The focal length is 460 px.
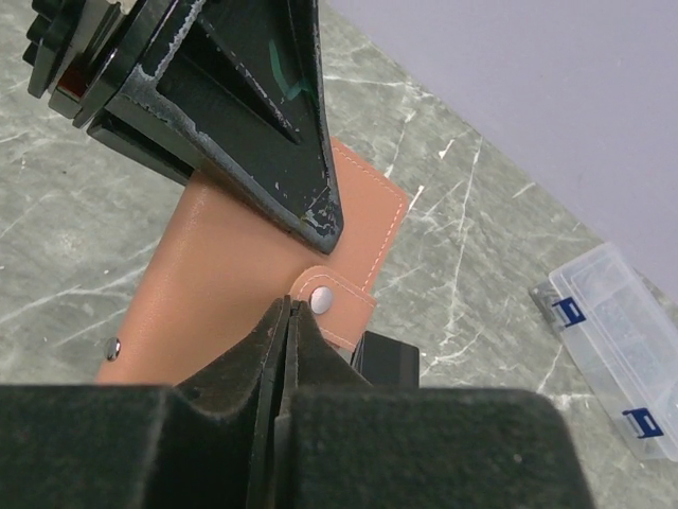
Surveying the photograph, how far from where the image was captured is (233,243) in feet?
0.442

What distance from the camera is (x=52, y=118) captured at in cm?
33.7

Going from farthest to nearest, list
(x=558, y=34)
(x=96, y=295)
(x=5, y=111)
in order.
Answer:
1. (x=558, y=34)
2. (x=5, y=111)
3. (x=96, y=295)

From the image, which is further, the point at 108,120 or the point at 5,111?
the point at 5,111

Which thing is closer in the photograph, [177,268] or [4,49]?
[177,268]

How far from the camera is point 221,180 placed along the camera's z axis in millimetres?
123

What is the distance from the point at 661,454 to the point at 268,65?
0.511 m

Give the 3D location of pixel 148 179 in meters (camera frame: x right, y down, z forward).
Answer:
(-0.151, -0.059, 0.354)

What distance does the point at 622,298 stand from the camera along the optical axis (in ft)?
1.683

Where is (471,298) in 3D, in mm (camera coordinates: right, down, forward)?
(131, 44, 465)

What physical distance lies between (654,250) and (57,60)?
2.288 ft

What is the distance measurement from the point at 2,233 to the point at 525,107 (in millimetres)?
554

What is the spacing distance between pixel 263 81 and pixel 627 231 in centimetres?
62.8

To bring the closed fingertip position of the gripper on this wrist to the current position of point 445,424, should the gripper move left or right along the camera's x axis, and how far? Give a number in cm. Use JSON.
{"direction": "right", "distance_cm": 2.3}

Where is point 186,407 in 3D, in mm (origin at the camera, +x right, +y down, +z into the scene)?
(-13, 13, 38)

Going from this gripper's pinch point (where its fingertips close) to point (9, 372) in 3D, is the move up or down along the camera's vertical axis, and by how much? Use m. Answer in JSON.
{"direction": "down", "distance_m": 0.051}

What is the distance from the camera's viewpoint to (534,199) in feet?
1.977

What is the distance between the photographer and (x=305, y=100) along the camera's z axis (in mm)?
138

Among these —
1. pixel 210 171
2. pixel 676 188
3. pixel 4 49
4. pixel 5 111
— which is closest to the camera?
pixel 210 171

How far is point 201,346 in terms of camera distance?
0.131m

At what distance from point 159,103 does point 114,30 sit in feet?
0.051

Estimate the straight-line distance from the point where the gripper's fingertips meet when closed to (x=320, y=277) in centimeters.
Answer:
1.4

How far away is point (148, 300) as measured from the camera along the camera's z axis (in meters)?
0.124

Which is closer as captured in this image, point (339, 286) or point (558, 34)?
point (339, 286)

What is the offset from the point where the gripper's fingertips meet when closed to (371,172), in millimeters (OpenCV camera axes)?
(27, -47, 18)

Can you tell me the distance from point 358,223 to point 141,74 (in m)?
0.091

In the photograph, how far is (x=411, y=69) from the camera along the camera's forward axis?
1.978ft
